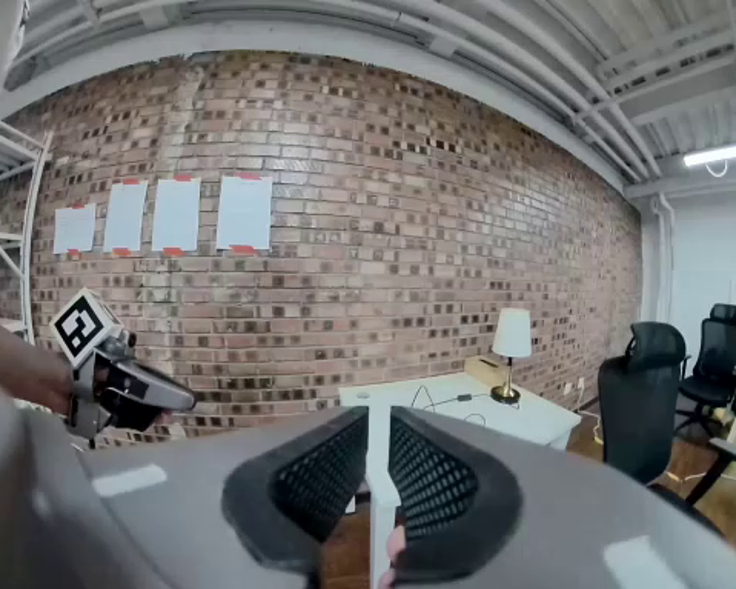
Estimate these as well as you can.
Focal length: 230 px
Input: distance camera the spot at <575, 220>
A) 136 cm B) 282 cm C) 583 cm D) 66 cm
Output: A
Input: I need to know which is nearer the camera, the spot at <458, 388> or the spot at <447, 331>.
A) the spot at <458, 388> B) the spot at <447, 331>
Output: A
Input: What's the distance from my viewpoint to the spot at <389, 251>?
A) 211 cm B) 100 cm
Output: B
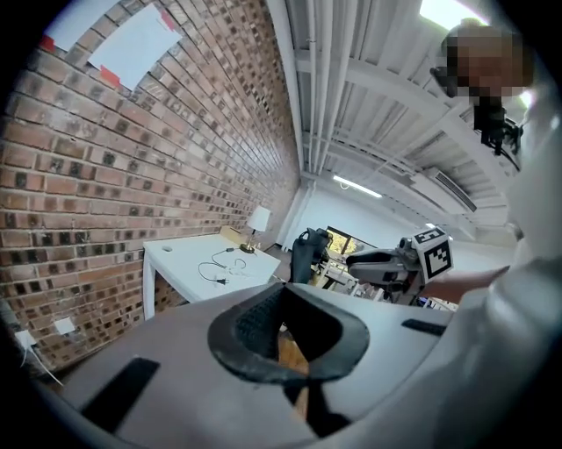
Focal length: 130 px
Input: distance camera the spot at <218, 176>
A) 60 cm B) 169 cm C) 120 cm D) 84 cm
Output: D
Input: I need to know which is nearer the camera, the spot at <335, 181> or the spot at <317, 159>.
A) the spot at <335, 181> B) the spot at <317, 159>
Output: B
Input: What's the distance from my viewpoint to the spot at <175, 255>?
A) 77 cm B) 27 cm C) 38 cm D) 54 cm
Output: D
